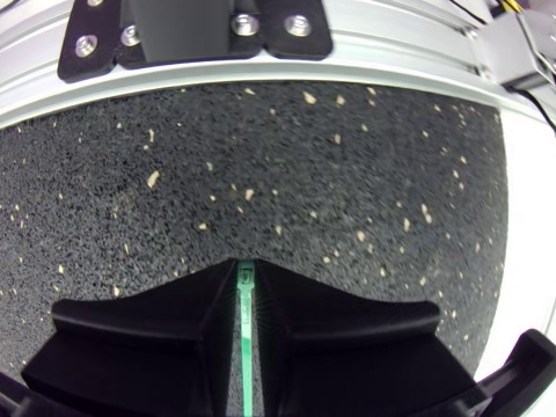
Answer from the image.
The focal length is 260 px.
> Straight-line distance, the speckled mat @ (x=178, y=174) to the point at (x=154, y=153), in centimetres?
My estimate is 1.9cm.
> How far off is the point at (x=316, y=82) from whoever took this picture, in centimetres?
It's 15.3cm away.
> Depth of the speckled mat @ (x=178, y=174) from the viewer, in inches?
About 5.5in.
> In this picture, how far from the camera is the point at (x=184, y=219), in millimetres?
Close to 143mm.
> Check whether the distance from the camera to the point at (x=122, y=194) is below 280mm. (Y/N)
Y.
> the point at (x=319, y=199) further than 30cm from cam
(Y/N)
N.
